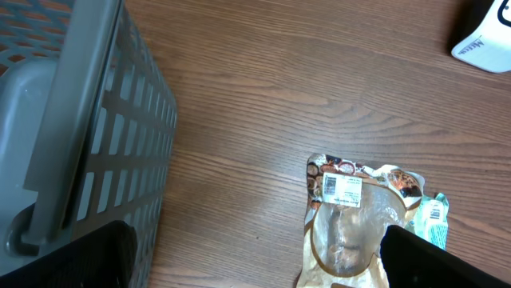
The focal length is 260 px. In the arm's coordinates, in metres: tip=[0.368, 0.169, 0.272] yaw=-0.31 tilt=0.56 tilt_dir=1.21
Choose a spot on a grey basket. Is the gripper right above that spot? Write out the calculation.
Grey basket: at (89, 112)
Going straight down, the gripper lands at: (249, 188)
Gap right in the image ≈ -0.067 m
Gap up in the image ≈ 0.047 m
Image right, in the arm's axes = (cos(yaw), sin(yaw)) = (cos(-0.31), sin(-0.31)) = (0.952, -0.305)
Image up, in the arm's axes = (-sin(yaw), cos(yaw)) = (0.305, 0.952)
Move = gap right × image right + gap up × image up = -0.067 × (0.952, -0.305) + 0.047 × (0.305, 0.952) = (-0.049, 0.065) m
Target = tip + move = (0.368, 0.169) + (-0.049, 0.065) = (0.319, 0.234) m
Distance to move = √((-0.049)² + 0.065²) = 0.081 m
Lined up (within 0.02 m)? 0.081 ≥ 0.02, so no
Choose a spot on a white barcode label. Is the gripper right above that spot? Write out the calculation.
White barcode label: at (341, 185)
Going straight down, the gripper lands at: (249, 188)
Gap right in the image ≈ 0.120 m
Gap up in the image ≈ 0.007 m
Image right, in the arm's axes = (cos(yaw), sin(yaw)) = (cos(-0.31), sin(-0.31)) = (0.952, -0.305)
Image up, in the arm's axes = (-sin(yaw), cos(yaw)) = (0.305, 0.952)
Move = gap right × image right + gap up × image up = 0.120 × (0.952, -0.305) + 0.007 × (0.305, 0.952) = (0.116, -0.030) m
Target = tip + move = (0.368, 0.169) + (0.116, -0.030) = (0.484, 0.139) m
Distance to move = √(0.116² + (-0.030)²) = 0.120 m
Lined up (within 0.02 m)? 0.120 ≥ 0.02, so no
